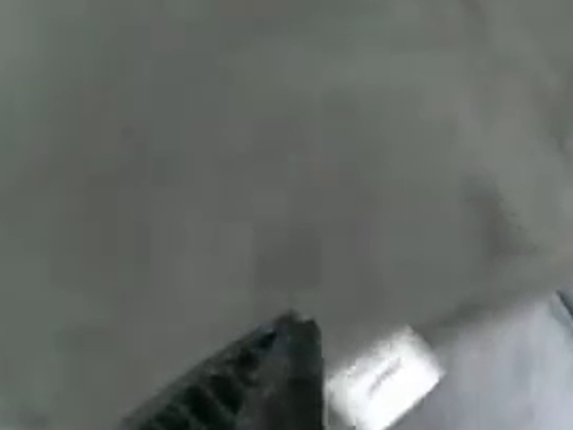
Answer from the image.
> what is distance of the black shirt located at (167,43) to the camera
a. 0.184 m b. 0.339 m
a
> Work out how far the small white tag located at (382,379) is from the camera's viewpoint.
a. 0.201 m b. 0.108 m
a
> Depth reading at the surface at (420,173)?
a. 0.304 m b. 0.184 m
b
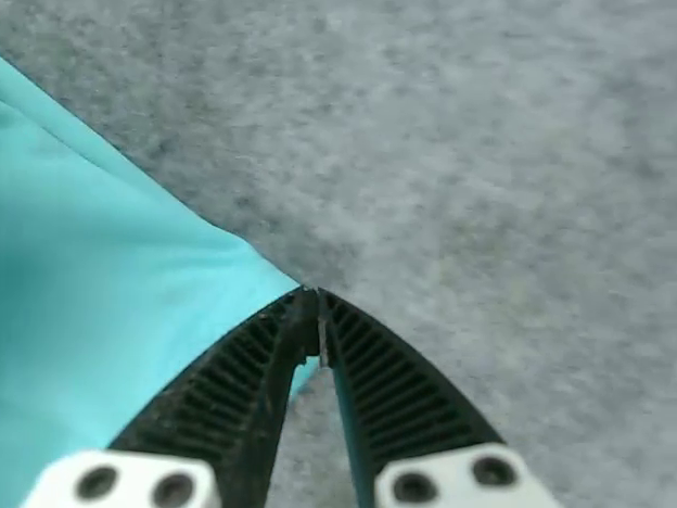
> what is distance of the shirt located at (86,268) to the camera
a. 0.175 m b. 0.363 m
a
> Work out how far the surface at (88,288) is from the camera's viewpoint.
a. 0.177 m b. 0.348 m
a
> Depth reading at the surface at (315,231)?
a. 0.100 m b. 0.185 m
b
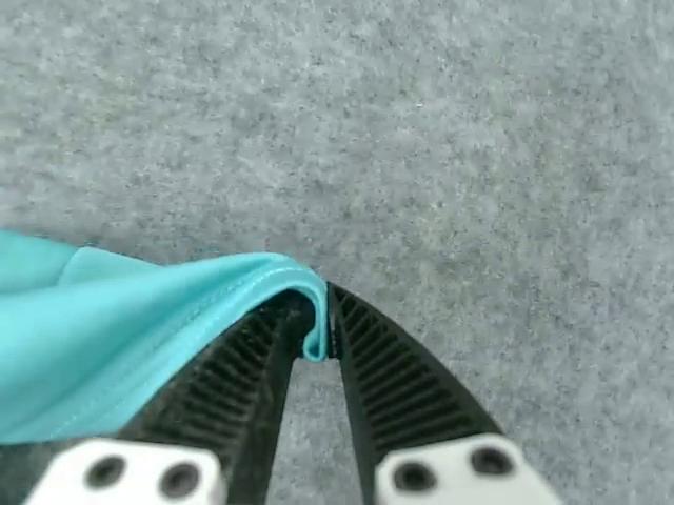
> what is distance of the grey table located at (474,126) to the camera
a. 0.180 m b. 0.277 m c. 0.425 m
a
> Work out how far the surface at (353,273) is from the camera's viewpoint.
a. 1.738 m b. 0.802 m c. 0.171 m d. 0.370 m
c
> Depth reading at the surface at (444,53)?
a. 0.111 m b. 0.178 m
b
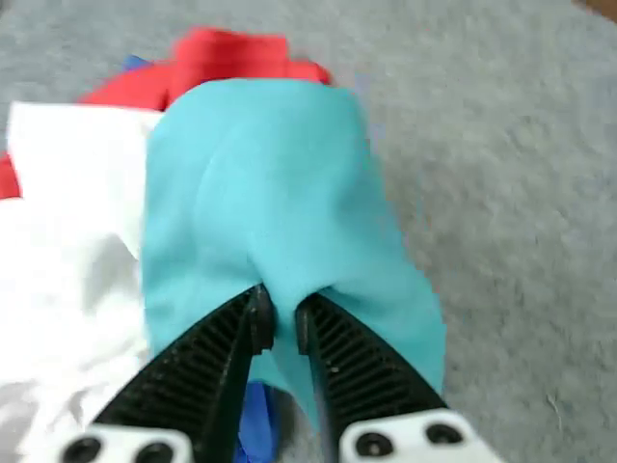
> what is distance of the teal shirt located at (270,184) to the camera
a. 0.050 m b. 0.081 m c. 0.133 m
c
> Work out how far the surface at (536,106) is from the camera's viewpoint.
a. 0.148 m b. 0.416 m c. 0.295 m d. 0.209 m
c
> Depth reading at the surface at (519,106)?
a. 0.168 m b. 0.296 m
b
